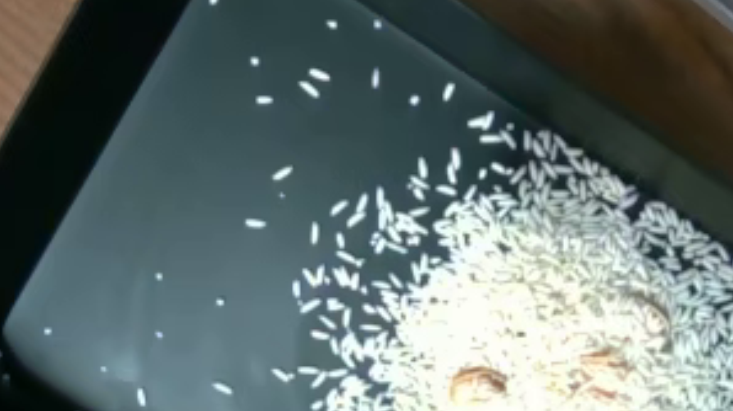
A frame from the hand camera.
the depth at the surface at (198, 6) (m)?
0.256 m

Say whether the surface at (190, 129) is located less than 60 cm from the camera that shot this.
yes

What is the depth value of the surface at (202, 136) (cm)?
25.7 cm

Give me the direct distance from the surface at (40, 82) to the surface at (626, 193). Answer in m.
0.170 m

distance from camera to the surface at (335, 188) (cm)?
25.4 cm

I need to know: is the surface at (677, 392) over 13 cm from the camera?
yes

